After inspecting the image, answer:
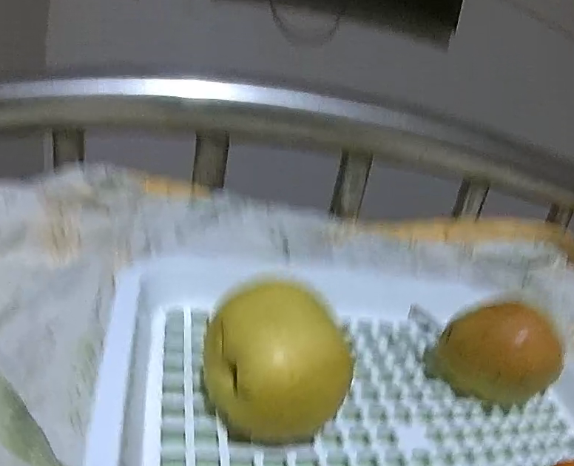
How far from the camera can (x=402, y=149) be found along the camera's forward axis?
0.431 metres

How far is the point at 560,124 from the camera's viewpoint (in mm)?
1553

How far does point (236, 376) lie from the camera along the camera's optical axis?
176 mm

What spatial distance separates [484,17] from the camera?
135.8 centimetres

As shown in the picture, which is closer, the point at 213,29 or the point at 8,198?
the point at 8,198

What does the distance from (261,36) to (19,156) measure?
2.640 feet

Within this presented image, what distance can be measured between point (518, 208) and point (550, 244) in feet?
3.796

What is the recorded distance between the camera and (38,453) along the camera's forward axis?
0.538ft

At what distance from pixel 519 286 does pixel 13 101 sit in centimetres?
50.8

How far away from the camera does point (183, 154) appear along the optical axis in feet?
4.598

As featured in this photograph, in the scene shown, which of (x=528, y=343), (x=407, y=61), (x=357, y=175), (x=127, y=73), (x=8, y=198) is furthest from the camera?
(x=407, y=61)

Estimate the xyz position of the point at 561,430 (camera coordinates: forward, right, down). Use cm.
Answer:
(24.5, 18.9, 11.9)

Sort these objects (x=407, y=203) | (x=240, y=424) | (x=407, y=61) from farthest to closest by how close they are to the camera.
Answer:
(x=407, y=203)
(x=407, y=61)
(x=240, y=424)

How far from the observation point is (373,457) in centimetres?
20.0

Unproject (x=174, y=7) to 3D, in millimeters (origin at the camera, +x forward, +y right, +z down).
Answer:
(1254, -325, -713)

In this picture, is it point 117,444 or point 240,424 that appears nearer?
point 117,444

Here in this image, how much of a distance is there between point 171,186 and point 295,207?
1112 mm

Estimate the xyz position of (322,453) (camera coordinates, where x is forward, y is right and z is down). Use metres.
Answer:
(0.197, 0.018, 0.103)

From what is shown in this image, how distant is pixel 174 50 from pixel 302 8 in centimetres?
40.6

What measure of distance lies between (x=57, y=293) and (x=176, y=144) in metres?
1.184

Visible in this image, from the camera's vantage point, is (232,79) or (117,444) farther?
(232,79)

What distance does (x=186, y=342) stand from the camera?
25.2cm

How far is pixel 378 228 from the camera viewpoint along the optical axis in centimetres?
46.4
